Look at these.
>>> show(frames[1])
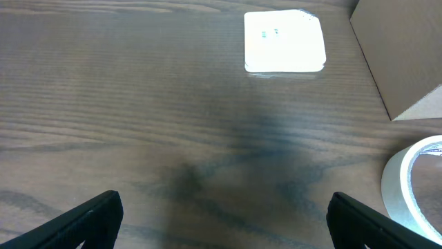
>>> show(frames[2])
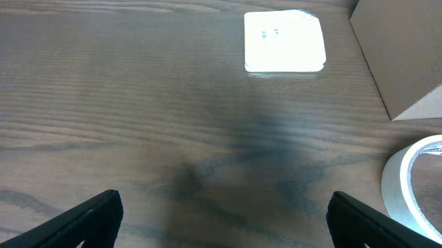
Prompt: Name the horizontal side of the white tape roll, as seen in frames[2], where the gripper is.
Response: left

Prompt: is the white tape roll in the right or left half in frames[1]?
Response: right

